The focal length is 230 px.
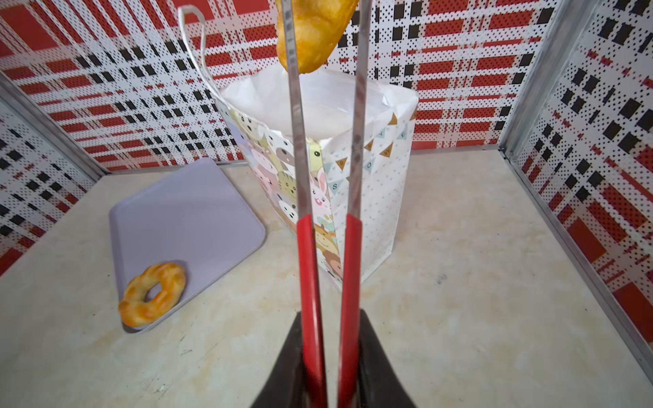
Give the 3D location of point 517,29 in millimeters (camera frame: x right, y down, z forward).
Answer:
(348, -299, 426)

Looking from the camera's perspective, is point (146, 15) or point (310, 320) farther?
point (146, 15)

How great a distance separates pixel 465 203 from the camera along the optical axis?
0.46 metres

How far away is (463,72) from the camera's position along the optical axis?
0.49m

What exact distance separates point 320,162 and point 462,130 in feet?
1.72

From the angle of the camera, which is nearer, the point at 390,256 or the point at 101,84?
the point at 390,256

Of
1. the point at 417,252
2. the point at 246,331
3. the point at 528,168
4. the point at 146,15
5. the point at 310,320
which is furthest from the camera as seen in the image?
the point at 528,168

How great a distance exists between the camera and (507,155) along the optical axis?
561mm

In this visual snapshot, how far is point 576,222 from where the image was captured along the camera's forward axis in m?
0.42

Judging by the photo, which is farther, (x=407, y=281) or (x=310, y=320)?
(x=407, y=281)

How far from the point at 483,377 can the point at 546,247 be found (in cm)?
23.3

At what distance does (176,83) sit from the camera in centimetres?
54.9

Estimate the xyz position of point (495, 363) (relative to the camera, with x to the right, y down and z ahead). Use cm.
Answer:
(20.9, 19.5, 29.0)

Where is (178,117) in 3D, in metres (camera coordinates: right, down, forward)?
(-0.412, -0.207, 0.616)

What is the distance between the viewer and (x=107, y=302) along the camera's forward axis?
1.376ft

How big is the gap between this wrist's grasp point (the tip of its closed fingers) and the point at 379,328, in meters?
0.28

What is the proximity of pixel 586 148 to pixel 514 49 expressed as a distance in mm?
217

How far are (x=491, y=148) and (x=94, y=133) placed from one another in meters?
1.08

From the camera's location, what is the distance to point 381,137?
214mm

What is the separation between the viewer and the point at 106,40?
486mm

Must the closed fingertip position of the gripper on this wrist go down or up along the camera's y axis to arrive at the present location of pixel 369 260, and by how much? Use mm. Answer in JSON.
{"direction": "down", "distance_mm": 38}

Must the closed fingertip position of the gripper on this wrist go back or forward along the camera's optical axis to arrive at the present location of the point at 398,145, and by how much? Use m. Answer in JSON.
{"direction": "forward", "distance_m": 0.141}

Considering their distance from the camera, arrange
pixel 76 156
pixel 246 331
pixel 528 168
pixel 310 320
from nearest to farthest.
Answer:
1. pixel 310 320
2. pixel 246 331
3. pixel 528 168
4. pixel 76 156

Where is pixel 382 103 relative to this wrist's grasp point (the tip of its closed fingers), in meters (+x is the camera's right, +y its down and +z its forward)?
(0.056, -0.148, 0.153)

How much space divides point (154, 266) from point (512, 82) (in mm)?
798

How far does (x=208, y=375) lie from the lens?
0.32 m

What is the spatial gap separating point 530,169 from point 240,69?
2.305ft
